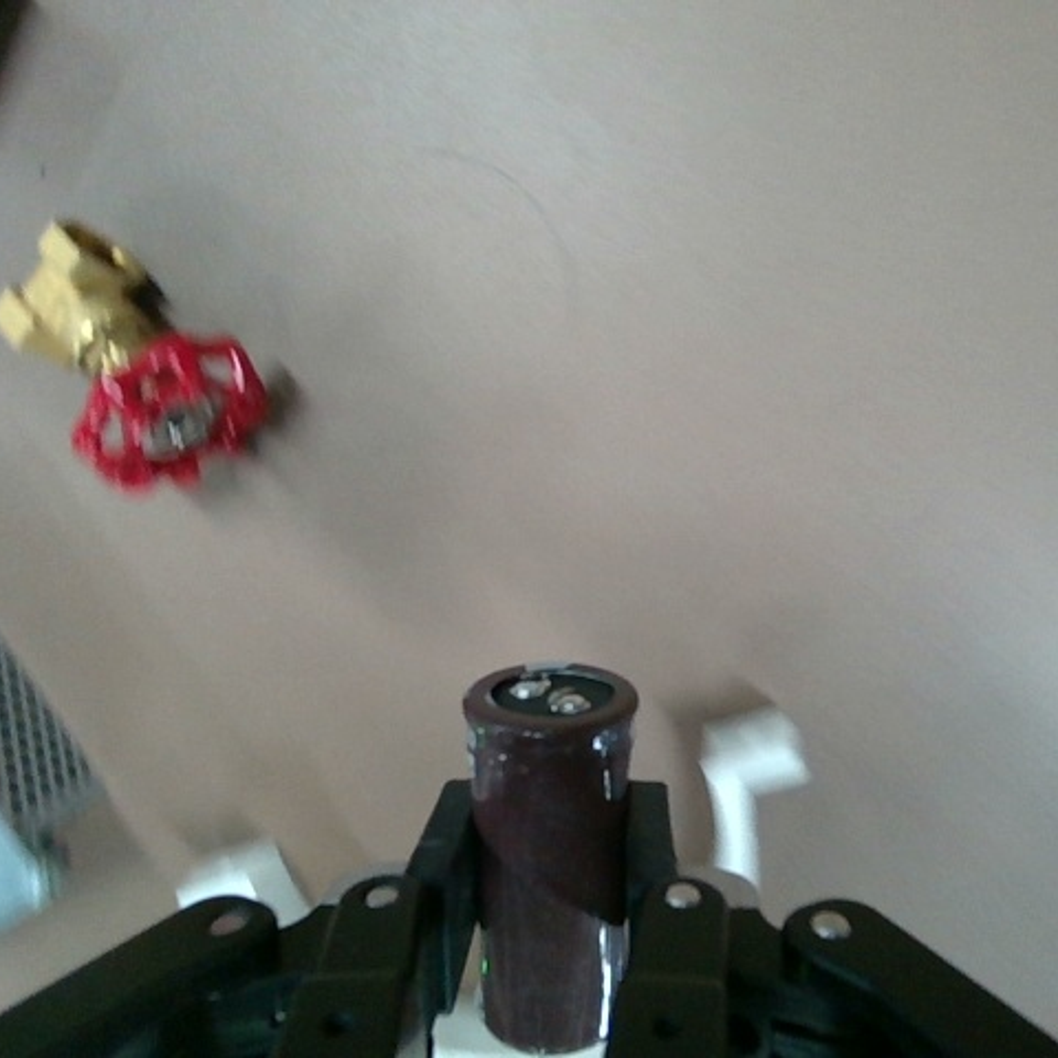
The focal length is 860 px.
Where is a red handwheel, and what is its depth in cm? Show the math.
Pixel: (190, 402)
Endpoints: (92, 467), (250, 361)
Size in pixels = √((250 − 92)² + (467 − 361)²) = 190 px
Real size ≈ 4.8 cm
Distance from the camera = focal length × real size / size in pixels = 860 × 4.8 / 190 = 21.7 cm
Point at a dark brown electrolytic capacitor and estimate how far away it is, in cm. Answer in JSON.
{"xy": [547, 726], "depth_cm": 13.8}
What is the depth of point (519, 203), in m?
0.238
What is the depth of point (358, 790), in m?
0.279
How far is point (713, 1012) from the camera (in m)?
0.088
